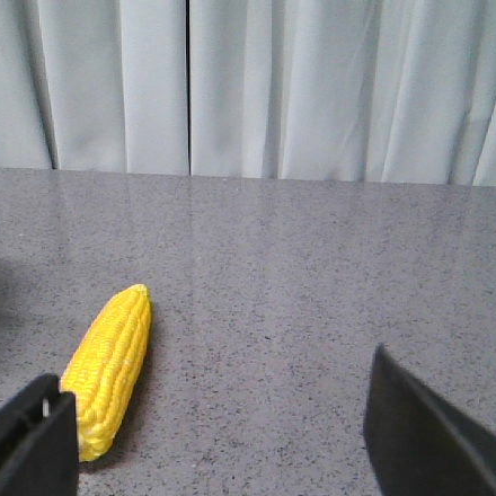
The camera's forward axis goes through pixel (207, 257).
What translation, in centimetres, carries the fingertip point onto the corn? Express it along the camera axes: x right, y down, z forward.
(-7.2, 4.3, 24.5)
